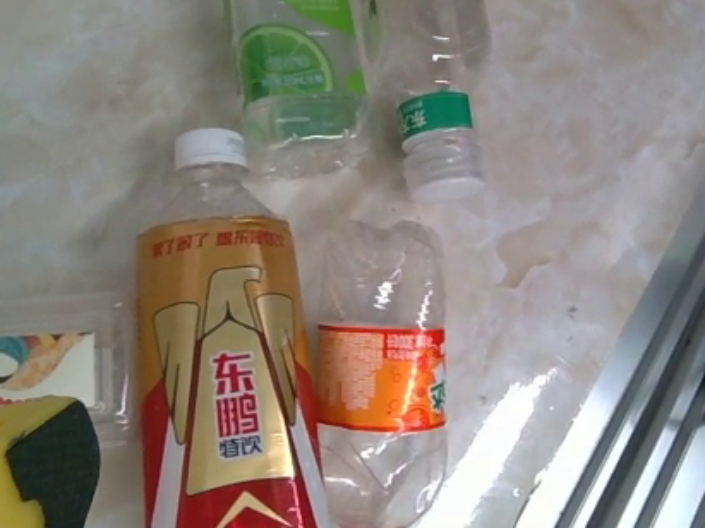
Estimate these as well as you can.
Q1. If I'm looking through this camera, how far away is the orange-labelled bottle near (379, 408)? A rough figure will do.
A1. 27 centimetres

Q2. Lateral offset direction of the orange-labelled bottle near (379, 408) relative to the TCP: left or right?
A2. Left

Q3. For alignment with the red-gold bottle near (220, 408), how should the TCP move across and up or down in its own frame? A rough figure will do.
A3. Left 7 centimetres, down 10 centimetres

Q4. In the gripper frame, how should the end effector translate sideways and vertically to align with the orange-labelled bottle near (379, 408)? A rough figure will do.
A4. Left 2 centimetres, down 13 centimetres

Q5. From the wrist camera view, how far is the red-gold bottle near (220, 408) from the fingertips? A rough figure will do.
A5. 17 centimetres

